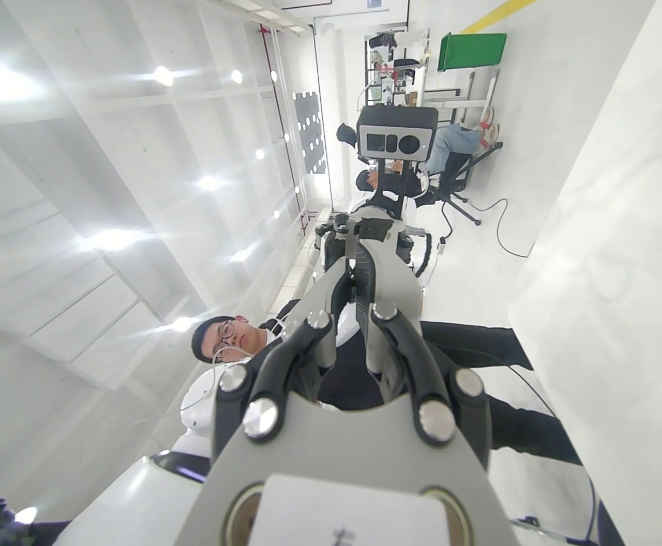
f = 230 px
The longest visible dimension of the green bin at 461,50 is 49 cm.
